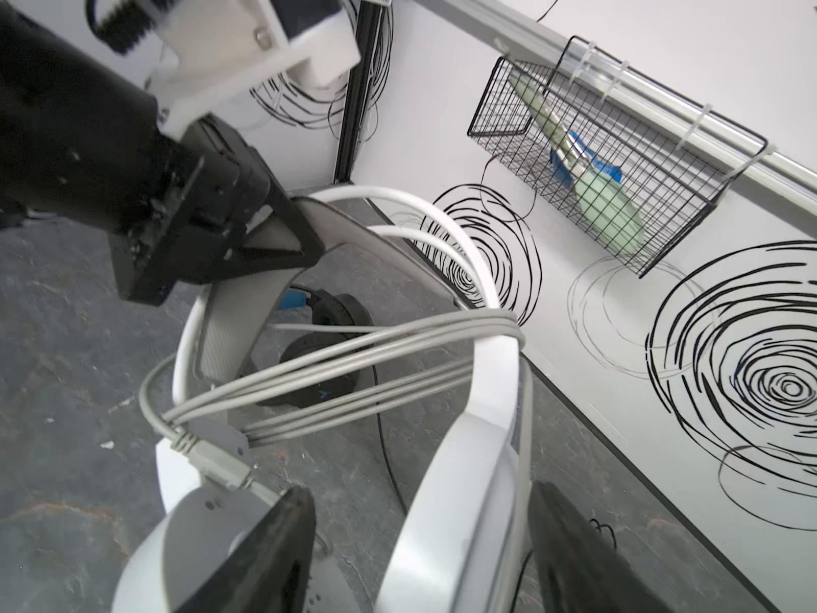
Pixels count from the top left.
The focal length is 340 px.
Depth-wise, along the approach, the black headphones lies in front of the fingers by 0.348 metres.
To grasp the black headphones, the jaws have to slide left.
